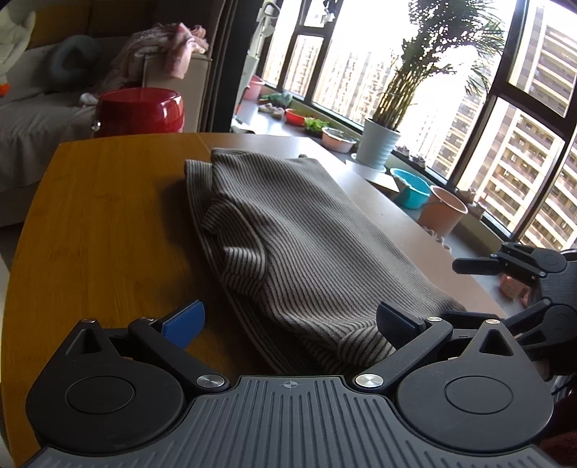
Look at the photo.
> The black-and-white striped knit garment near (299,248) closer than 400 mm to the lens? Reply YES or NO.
YES
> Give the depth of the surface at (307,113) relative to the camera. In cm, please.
284.4 cm
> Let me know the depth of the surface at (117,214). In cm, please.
23.8 cm
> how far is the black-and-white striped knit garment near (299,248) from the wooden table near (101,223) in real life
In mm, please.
197 mm
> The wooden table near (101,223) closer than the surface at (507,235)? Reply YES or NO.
YES
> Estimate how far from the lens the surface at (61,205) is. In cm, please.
22.1 cm
